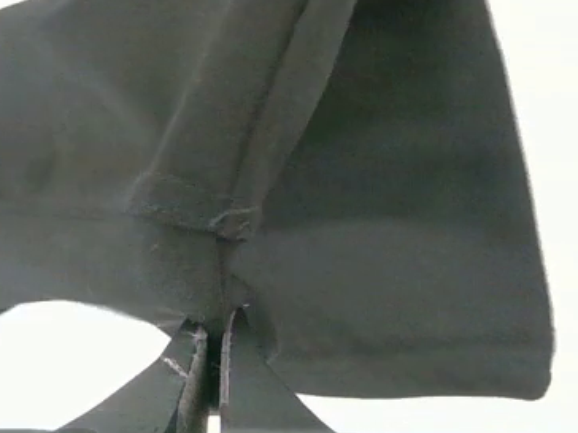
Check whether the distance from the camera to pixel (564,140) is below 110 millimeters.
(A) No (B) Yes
A
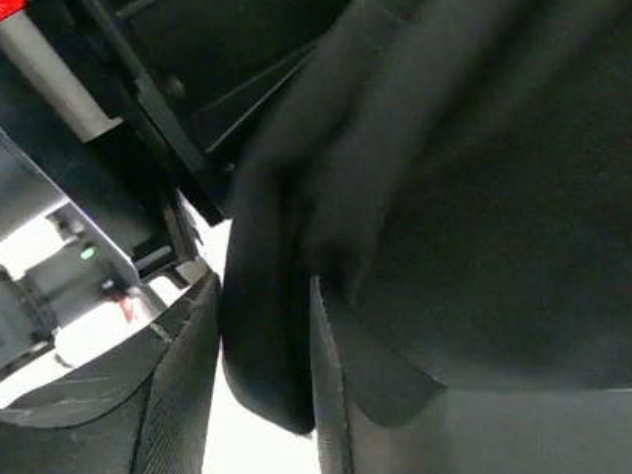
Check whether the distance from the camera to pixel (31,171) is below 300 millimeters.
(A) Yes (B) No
A
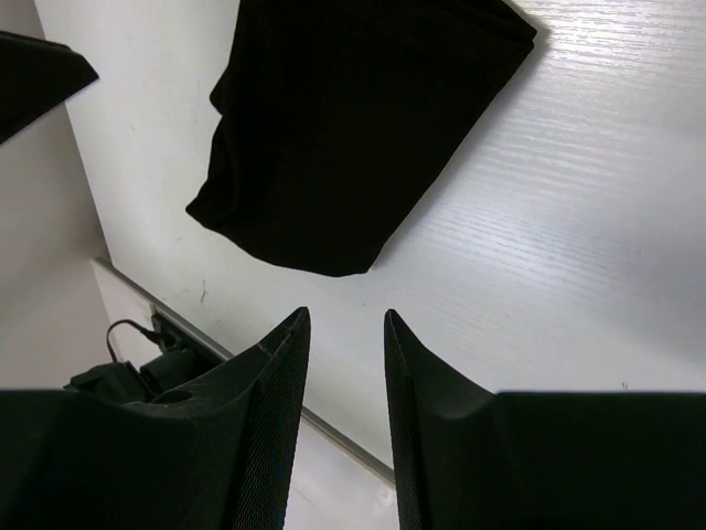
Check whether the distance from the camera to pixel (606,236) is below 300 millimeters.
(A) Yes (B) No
A
